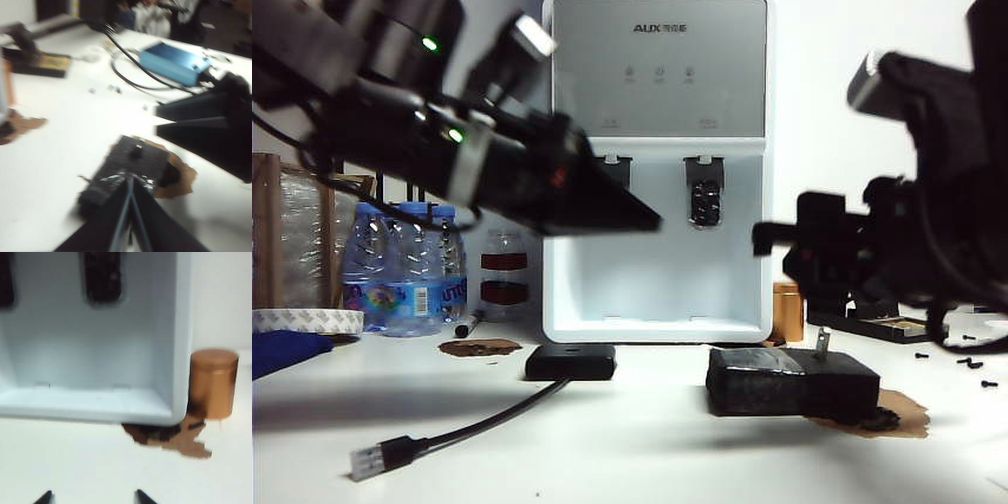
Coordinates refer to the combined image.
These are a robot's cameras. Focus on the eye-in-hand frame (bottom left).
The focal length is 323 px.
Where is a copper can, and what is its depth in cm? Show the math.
Pixel: (212, 383)
Edges: (211, 419), (215, 349)
Span in pixels = √((215 − 211)² + (419 − 349)²) = 70 px
Actual span ≈ 7.5 cm
Depth = focal length × actual span ÷ span in pixels = 323 × 7.5 ÷ 70 = 34.6 cm
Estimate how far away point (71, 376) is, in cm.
39.6
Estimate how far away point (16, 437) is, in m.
0.355
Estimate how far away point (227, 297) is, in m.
0.510
